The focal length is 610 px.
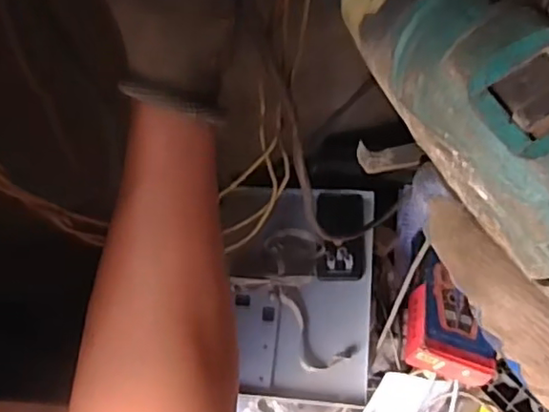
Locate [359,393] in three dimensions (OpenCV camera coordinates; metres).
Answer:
(0.126, 0.280, 0.905)

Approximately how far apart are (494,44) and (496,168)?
0.109 ft

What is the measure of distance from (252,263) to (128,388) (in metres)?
0.690

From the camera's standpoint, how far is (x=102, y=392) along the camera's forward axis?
315 millimetres

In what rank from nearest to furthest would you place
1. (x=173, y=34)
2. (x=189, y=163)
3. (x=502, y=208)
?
(x=502, y=208)
(x=173, y=34)
(x=189, y=163)

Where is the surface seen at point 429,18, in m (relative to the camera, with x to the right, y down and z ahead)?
(0.044, -0.054, 0.176)

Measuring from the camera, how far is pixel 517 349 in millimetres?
201

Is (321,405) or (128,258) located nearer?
(128,258)

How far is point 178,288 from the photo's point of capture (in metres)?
0.319

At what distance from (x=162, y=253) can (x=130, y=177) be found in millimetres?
43

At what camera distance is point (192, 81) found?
0.298 metres

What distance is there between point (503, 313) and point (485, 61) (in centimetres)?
8.5

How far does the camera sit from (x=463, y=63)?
0.544 ft

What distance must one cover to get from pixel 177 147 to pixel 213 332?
0.332ft

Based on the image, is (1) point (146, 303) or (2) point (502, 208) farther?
(1) point (146, 303)

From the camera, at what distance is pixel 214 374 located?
327 millimetres

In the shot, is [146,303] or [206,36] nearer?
[206,36]

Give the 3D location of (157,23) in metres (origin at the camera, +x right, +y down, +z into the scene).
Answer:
(-0.055, -0.085, 0.283)

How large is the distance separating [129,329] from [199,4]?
0.168 m

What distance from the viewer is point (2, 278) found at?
1.346m

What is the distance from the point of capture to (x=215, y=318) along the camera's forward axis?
33.0cm

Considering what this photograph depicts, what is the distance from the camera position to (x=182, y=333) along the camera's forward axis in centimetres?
31.9

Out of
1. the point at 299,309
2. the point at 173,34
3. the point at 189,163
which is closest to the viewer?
the point at 173,34
